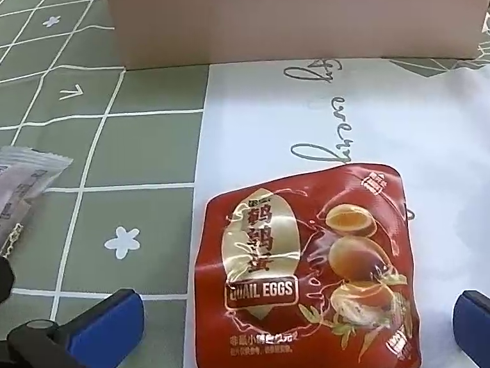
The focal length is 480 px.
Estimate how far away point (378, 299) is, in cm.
13.9
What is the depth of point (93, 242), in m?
0.169
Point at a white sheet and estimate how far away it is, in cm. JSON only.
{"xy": [451, 134], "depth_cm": 21.0}
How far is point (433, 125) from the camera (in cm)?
21.4
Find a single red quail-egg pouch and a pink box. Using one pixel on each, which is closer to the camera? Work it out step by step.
Single red quail-egg pouch: at (310, 269), depth ≈ 14.6 cm
Pink box: at (298, 13), depth ≈ 23.1 cm
Comparison: 14.6 < 23.1
Closer to the camera: single red quail-egg pouch
